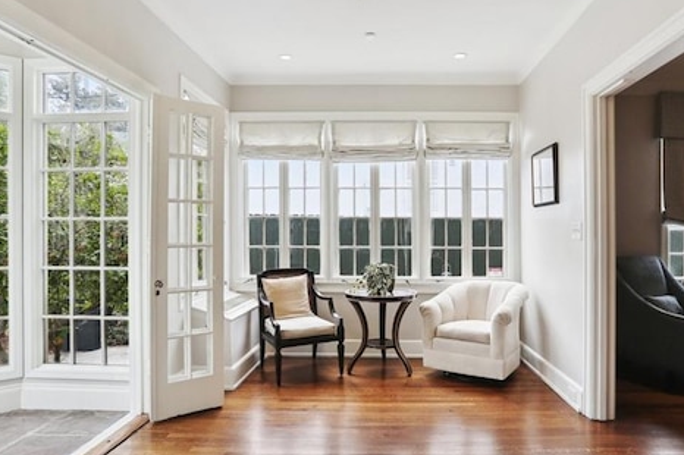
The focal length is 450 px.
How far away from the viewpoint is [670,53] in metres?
2.22

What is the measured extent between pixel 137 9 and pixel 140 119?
0.68 m

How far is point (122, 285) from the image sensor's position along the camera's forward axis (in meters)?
3.42

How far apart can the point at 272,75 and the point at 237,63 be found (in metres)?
0.37

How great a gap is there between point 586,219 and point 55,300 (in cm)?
384

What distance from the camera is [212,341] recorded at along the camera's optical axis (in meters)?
3.34

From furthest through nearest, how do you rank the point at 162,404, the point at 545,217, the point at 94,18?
the point at 545,217 → the point at 162,404 → the point at 94,18

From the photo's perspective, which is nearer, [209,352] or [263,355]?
[209,352]

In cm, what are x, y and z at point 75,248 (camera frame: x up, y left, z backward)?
(-16, 194, -345)

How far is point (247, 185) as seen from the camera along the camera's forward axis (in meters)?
4.80

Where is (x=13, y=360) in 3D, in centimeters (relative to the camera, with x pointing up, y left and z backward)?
(-96, 235, -342)

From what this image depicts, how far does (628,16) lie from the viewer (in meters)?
2.45

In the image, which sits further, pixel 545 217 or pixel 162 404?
pixel 545 217

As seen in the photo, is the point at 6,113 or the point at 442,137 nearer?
the point at 6,113

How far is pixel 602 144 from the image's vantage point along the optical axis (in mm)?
2816

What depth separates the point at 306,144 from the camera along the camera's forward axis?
464 cm

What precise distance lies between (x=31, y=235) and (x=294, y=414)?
2287 mm

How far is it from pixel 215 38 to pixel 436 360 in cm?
326

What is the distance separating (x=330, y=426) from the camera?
2.91 m

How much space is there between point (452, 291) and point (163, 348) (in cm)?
253

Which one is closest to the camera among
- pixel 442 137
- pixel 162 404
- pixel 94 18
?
pixel 94 18

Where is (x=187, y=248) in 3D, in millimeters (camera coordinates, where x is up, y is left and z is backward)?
(-158, 1110, -3350)

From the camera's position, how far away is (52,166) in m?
3.48
